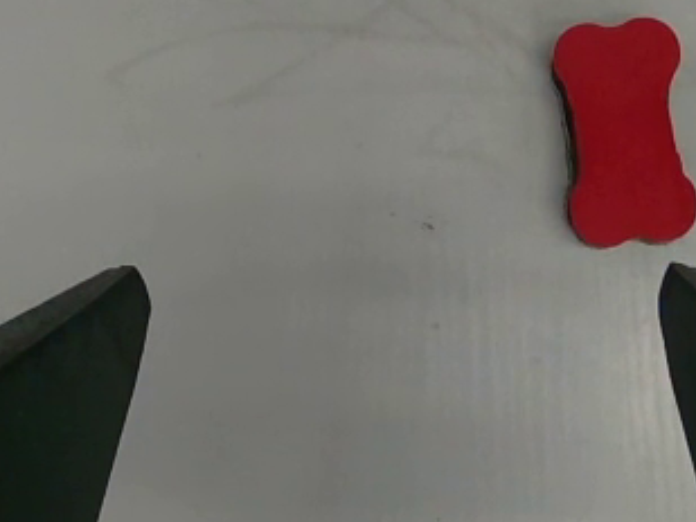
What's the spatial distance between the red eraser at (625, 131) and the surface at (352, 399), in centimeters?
12.4
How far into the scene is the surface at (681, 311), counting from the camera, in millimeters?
138
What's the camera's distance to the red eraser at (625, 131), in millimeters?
274
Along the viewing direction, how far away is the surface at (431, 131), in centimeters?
29.7
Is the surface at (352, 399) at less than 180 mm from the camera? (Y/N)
N.
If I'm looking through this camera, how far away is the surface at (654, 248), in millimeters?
281
